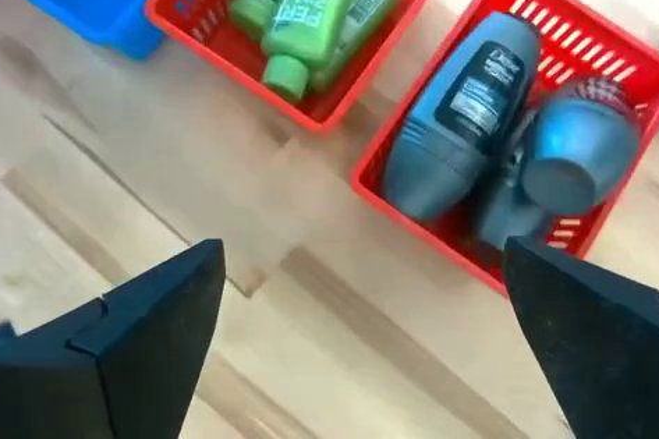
- If this photo were flipped left to right, would the small grey-blue bottle at column 468, row 103 appear to the right or left of the bright green bottle at column 252, row 7?
- left
- Suppose the picture is rotated 270 degrees clockwise. Is the small grey-blue bottle at column 468, row 103 then in the top or bottom half?
- top
